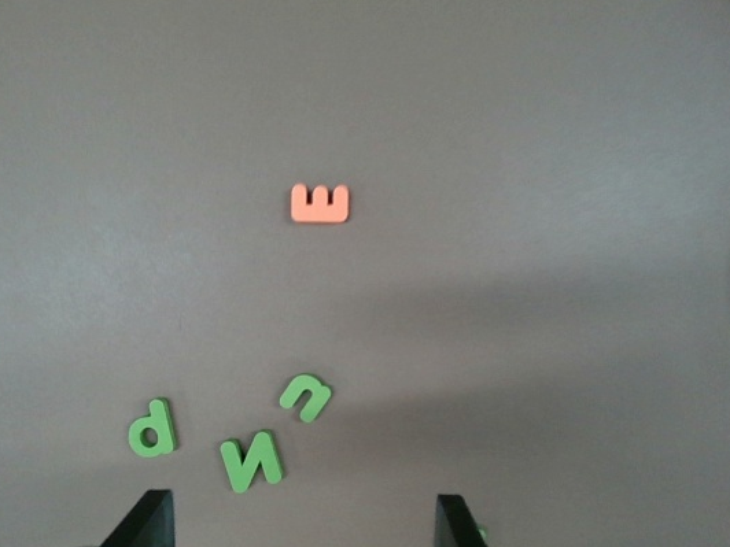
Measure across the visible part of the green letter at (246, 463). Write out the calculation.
True size: about 3.0 cm
Opposite edges: (227, 469), (277, 454)
Size in the image = sqrt((277 - 227)^2 + (469 - 454)^2) = 52 px
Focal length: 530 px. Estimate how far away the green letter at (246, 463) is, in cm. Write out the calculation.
Depth = focal length * true size / size in the image = 530 * 3.0 / 52 = 30.6 cm
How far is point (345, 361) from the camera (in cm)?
31.4
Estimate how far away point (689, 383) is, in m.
0.325
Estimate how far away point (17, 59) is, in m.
0.293
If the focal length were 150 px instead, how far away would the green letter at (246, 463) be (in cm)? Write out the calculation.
Depth = focal length * true size / size in the image = 150 * 3.0 / 52 = 8.7 cm
